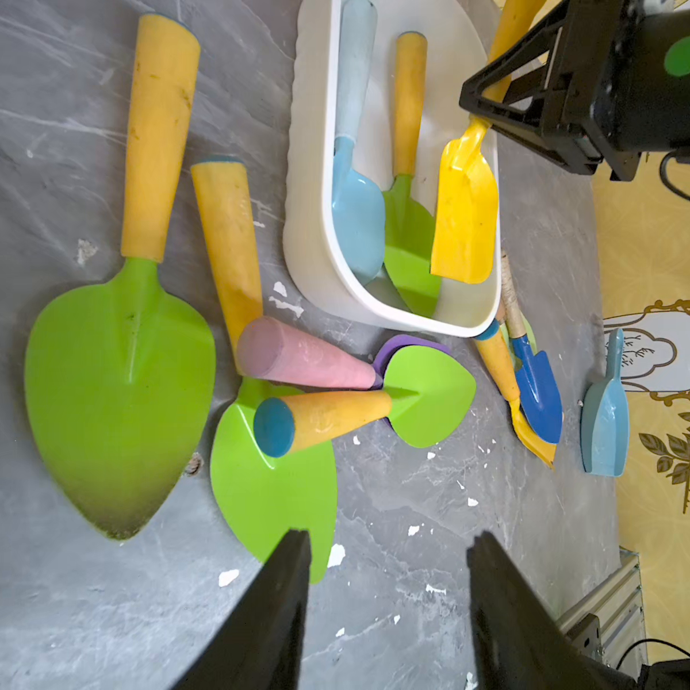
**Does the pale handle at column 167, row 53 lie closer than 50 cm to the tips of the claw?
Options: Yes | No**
Yes

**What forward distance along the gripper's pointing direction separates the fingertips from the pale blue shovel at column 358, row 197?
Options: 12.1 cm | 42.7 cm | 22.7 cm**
22.7 cm

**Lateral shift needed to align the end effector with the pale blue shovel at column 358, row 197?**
left: 1.5 cm

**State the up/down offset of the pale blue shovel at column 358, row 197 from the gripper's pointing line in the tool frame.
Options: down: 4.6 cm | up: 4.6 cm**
up: 4.6 cm

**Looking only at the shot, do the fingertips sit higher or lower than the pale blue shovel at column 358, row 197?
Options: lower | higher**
lower

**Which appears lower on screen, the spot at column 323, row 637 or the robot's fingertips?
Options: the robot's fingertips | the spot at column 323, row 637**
the spot at column 323, row 637

